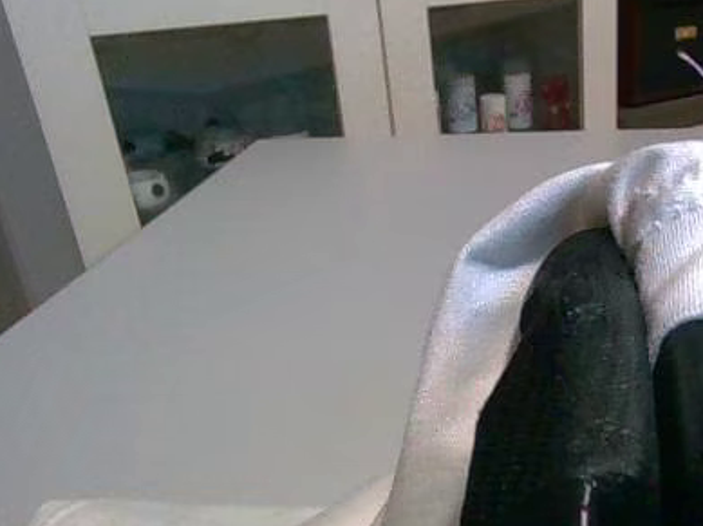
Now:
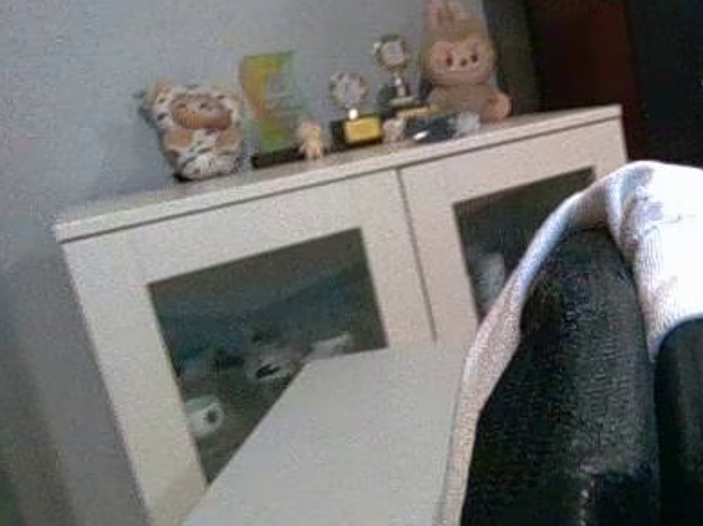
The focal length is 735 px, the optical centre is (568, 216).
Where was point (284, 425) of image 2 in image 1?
[223, 191]
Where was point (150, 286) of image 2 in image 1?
[94, 39]
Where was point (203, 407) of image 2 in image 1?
[148, 179]
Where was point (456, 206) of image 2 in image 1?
[432, 11]
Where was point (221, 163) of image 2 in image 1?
out of view
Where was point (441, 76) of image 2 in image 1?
out of view
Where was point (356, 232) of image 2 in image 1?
[322, 21]
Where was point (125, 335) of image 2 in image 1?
[65, 87]
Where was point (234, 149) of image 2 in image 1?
out of view
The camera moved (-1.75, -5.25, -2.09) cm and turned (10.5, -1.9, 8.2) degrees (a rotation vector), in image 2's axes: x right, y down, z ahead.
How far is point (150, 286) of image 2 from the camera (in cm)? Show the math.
In image 1: (94, 39)
Lens distortion: small
Corrected for the turn = (94, 39) rotated by (-10.5, 1.9, -8.2) degrees = (126, 243)
Disparity in y = 243 - 286 = -43 px
Pixels from centre = 243 - 216 = 27 px
Depth = (focal length · move down - pixels from centre · move ahead) / disparity = (735 · (-5.25) - 27 · (-2.09)) / (-43) = (-3858.75 - (-56.43)) / (-43) = -3802.32 / (-43) = 88.4 cm
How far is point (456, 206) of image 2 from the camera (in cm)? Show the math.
In image 1: (432, 11)
Lens distortion: small
Corrected for the turn = (432, 11) rotated by (-10.5, 1.9, -8.2) degrees = (443, 170)
Disparity in y = 170 - 206 = -36 px
Pixels from centre = 170 - 216 = -46 px
Depth = (focal length · move down - pixels from centre · move ahead) / disparity = (735 · (-5.25) - (-46) · (-2.09)) / (-36) = (-3858.75 - 96.14) / (-36) = -3954.89 / (-36) = 109.9 cm
